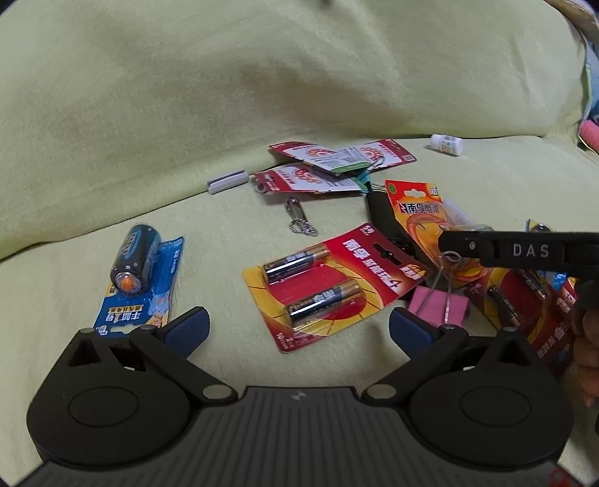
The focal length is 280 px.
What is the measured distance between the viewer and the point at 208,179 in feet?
0.99

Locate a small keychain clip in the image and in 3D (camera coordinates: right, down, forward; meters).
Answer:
(296, 215), at (0.000, -0.029, 0.253)

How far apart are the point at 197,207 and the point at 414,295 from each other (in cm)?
22.6

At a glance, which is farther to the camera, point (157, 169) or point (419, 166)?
point (419, 166)

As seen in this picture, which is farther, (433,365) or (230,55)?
(230,55)

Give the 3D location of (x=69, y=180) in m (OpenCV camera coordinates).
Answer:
(-0.253, -0.075, 0.226)

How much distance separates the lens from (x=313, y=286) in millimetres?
186

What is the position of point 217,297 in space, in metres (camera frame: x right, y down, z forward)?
(-0.055, 0.035, 0.187)

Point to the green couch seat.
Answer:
(374, 375)

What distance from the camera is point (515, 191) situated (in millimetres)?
270

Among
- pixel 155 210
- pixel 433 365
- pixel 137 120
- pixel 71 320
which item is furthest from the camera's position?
pixel 155 210

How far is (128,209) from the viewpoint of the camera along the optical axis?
0.897ft

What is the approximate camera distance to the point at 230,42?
0.22 m

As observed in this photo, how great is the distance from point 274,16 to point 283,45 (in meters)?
0.04

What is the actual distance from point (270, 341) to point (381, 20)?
1.301 feet

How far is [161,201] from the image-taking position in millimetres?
286

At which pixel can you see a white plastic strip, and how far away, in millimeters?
(227, 181), 297 millimeters

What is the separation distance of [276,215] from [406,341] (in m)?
0.18

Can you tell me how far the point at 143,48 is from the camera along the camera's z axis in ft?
0.63

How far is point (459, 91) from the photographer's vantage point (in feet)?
1.12
